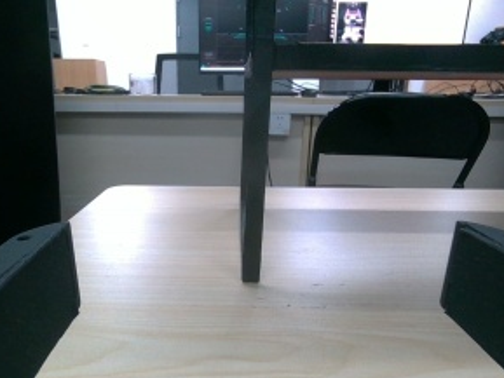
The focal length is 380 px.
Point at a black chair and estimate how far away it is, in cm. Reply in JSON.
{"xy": [398, 138], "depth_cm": 96.8}
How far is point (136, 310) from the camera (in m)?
0.238
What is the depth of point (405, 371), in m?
0.185
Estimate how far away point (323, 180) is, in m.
1.465
